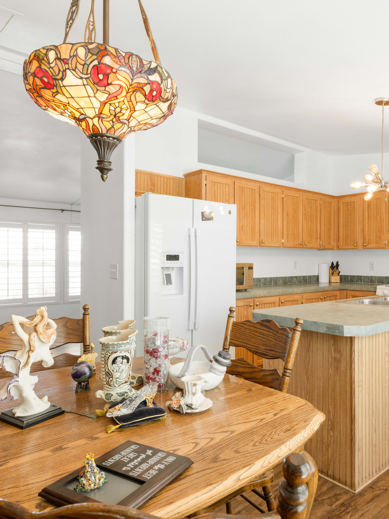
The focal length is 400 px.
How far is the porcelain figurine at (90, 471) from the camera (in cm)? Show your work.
Opposite edges: (89, 453), (89, 490)
Real span ≈ 7.3 cm
Apparent span = 490 - 453 = 37 px
Distance from the camera = focal length · real span / apparent span = 400 · 7.3 / 37 = 78.9 cm
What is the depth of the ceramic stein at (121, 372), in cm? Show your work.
Opposite edges: (113, 335), (121, 400)
Real span ≈ 20.3 cm
Apparent span = √((121 - 113)² + (400 - 335)²) = 65 px
Distance from the camera = focal length · real span / apparent span = 400 · 20.3 / 65 = 124.9 cm
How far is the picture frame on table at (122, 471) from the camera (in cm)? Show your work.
Opposite edges: (39, 494), (192, 461)
Real span ≈ 31.8 cm
Apparent span = √((192 - 39)² + (494 - 461)²) = 157 px
Distance from the camera = focal length · real span / apparent span = 400 · 31.8 / 157 = 81.0 cm
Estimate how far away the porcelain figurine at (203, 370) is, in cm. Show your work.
Opposite edges: (170, 366), (228, 365)
Real span ≈ 19.8 cm
Apparent span = √((228 - 170)² + (366 - 365)²) = 58 px
Distance from the camera = focal length · real span / apparent span = 400 · 19.8 / 58 = 136.6 cm
